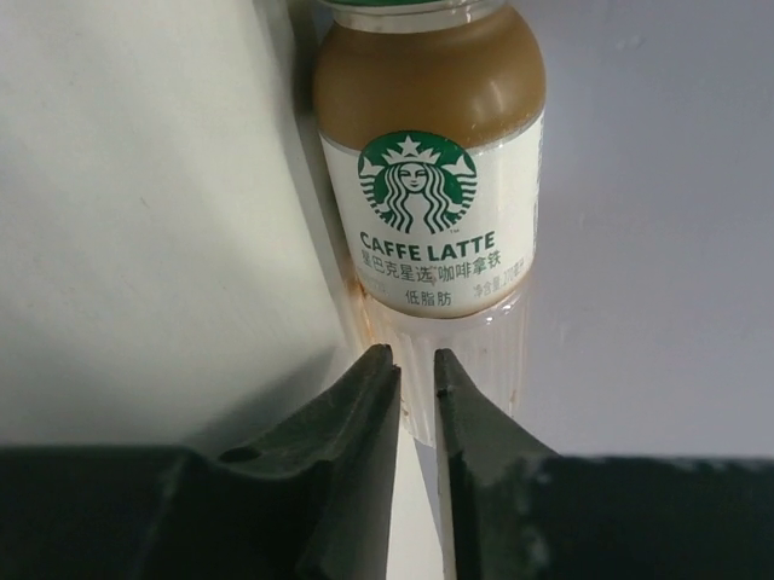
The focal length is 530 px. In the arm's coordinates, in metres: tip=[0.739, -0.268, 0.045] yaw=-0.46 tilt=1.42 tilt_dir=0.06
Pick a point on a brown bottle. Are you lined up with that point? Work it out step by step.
Brown bottle: pixel (431, 87)
Where the gripper would land if lowered straight down: (412, 355)
Offset right in the image: about -0.033 m (measured in the arm's xy plane; from this camera angle, the point appears right of the landing spot)
Offset up in the image: about 0.071 m
Image right, in the arm's axes = (cos(yaw), sin(yaw)) = (cos(-0.46), sin(-0.46)) = (0.896, -0.444)
Image up, in the arm's axes = (-sin(yaw), cos(yaw)) = (0.444, 0.896)
Move = offset right * image right + offset up * image up = -0.033 * (0.896, -0.444) + 0.071 * (0.444, 0.896) = (0.002, 0.078) m
Target = tip + move = (0.739, -0.268) + (0.002, 0.078) = (0.741, -0.190) m
Length of the move = sqrt(0.002^2 + 0.078^2) = 0.078 m
Lined up (within 0.02 m)? 0.078 >= 0.02, so no
